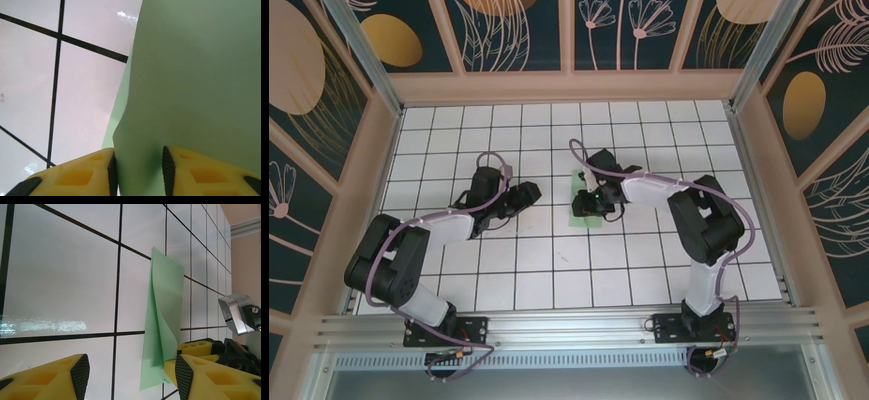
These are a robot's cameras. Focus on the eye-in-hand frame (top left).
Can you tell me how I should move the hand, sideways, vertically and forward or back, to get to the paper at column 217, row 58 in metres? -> right by 0.032 metres / up by 0.046 metres / forward by 0.011 metres
